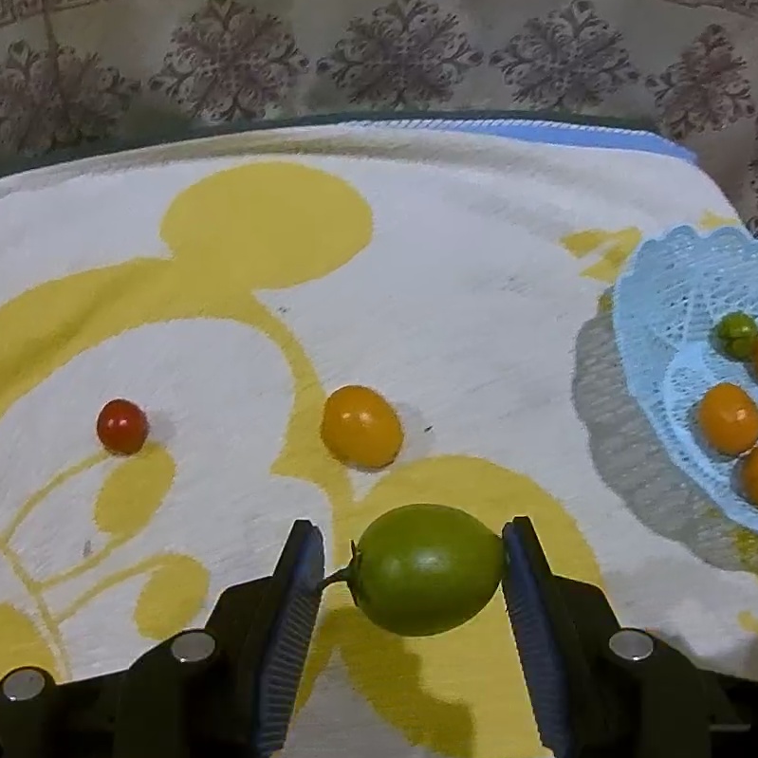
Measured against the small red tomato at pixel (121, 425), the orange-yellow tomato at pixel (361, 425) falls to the right in the image.
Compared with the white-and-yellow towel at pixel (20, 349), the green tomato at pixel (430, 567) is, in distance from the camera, closer.
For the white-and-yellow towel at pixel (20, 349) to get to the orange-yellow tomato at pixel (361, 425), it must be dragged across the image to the right.
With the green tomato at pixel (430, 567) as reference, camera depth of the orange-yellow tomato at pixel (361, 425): farther.
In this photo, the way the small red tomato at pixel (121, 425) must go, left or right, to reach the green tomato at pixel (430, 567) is right.
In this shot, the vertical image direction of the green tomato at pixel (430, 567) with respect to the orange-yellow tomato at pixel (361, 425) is down.
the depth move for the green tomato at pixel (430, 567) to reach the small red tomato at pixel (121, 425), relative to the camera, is farther
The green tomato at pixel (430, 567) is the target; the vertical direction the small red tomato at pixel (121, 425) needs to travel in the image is down.
